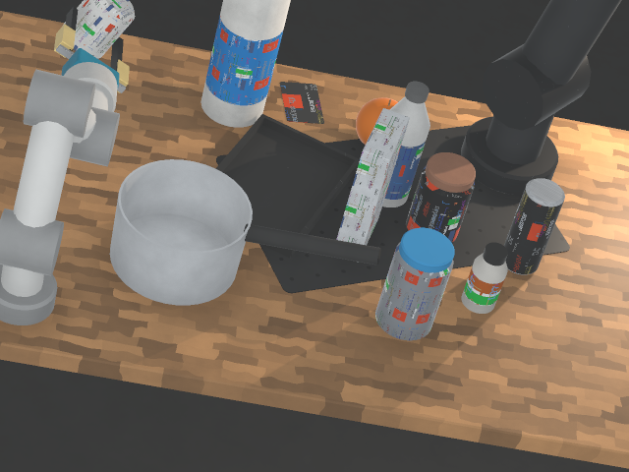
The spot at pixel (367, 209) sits 2.67 meters from the camera.
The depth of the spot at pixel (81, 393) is 3.60 meters.
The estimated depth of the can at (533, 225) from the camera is 2.72 meters.
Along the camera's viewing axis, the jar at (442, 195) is 2.71 meters out.
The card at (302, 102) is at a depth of 2.95 meters.
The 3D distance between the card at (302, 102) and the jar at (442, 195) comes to 0.33 meters.
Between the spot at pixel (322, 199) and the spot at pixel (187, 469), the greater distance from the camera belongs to the spot at pixel (187, 469).
